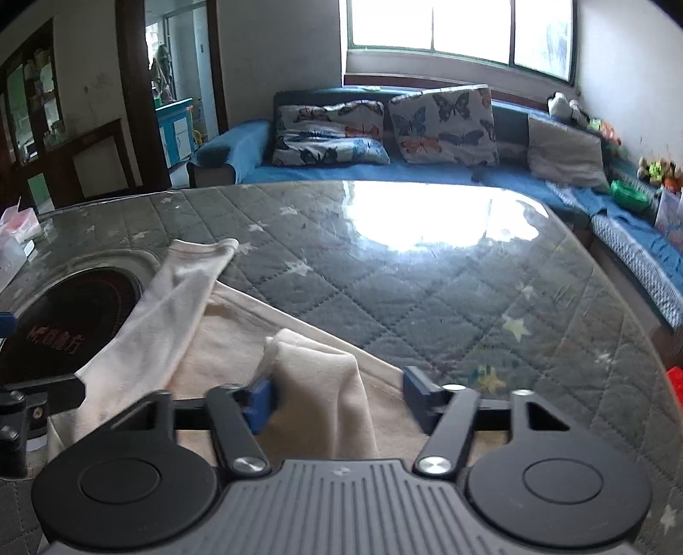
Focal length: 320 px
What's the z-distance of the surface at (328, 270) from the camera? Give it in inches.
11.0

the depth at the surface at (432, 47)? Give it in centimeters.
185.1

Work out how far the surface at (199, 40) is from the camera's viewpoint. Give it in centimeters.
266.6

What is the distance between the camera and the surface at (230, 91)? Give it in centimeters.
161.1

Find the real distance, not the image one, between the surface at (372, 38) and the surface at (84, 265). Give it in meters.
2.580

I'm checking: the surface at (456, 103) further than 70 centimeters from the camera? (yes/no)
Yes.

